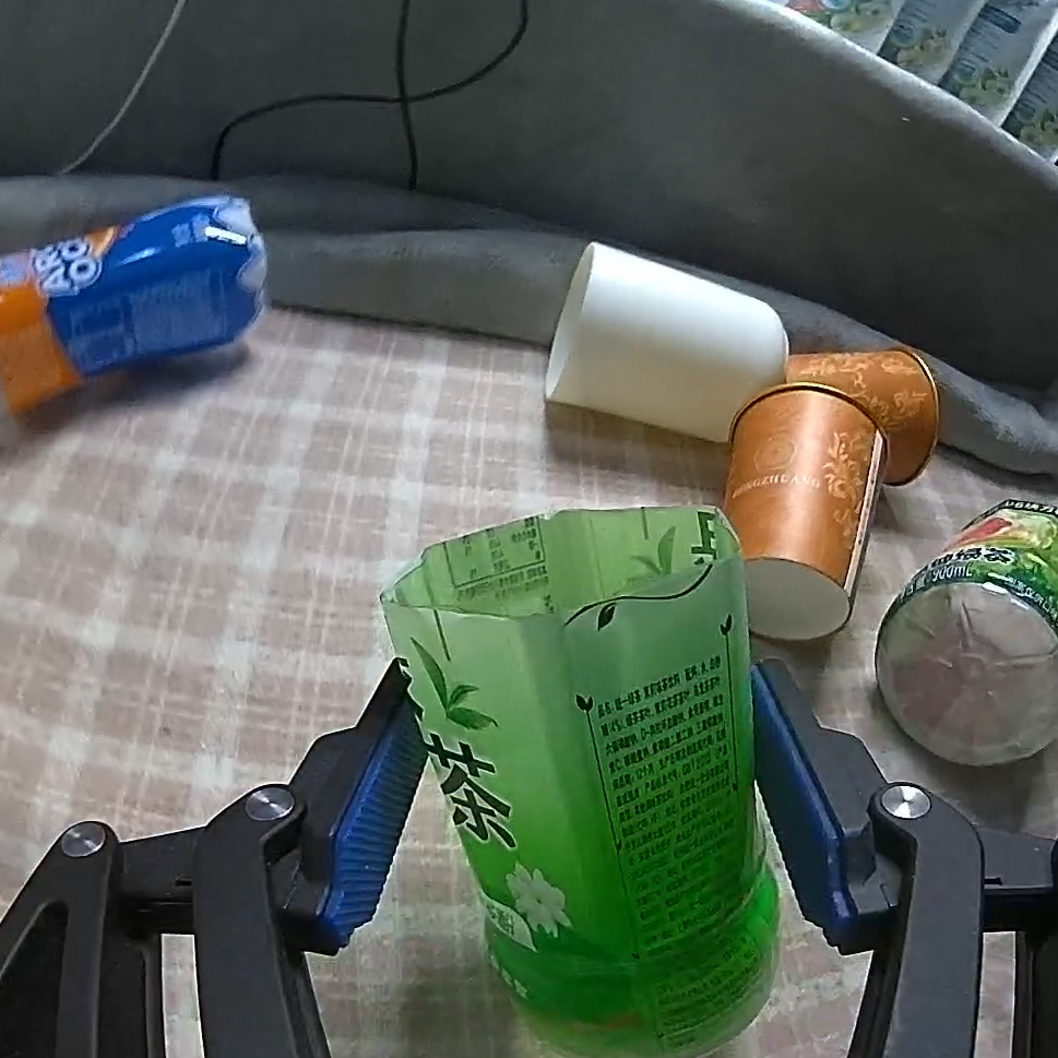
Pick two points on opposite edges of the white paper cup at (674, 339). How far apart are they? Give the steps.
Actual size ≈ 6.7 cm
Opposite edges: (647, 422), (695, 277)
Apparent size = √((695 − 647)² + (422 − 277)²) = 153 px
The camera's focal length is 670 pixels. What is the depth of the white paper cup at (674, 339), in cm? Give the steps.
Distance = focal length × actual size ÷ apparent size = 670 × 6.7 ÷ 153 = 29.3 cm
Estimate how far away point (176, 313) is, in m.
0.219
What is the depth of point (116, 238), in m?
0.199
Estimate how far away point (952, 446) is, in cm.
39.5
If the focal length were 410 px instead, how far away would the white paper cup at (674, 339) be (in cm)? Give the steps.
Distance = focal length × actual size ÷ apparent size = 410 × 6.7 ÷ 153 = 18.0 cm
